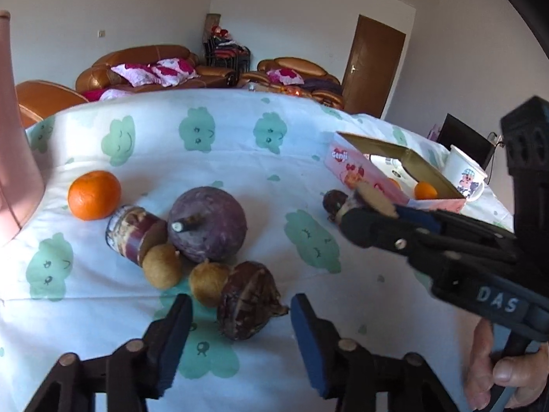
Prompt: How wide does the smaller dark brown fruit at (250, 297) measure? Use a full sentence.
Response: A grasp on the smaller dark brown fruit at (250, 297) requires a jaw opening of about 3.4 centimeters.

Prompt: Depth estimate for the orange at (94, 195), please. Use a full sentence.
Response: The orange at (94, 195) has a depth from the camera of 15.6 centimeters.

